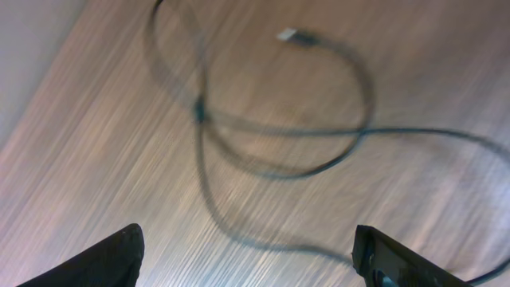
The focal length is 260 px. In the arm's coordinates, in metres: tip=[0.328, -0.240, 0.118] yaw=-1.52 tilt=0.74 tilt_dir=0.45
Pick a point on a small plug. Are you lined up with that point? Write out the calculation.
Small plug: at (295, 36)
Going straight down, the gripper lands at: (304, 221)
Gap right in the image ≈ -0.001 m
Gap up in the image ≈ 0.172 m
Image right, in the arm's axes = (cos(yaw), sin(yaw)) = (cos(-1.52), sin(-1.52)) = (0.051, -0.999)
Image up, in the arm's axes = (-sin(yaw), cos(yaw)) = (0.999, 0.051)
Move = gap right × image right + gap up × image up = -0.001 × (0.051, -0.999) + 0.172 × (0.999, 0.051) = (0.172, 0.010) m
New position = tip + move = (0.328, -0.240) + (0.172, 0.010) = (0.500, -0.230) m
Length of the move = √(0.172² + 0.010²) = 0.172 m
Lined up (within 0.02 m)? 0.172 ≥ 0.02, so no
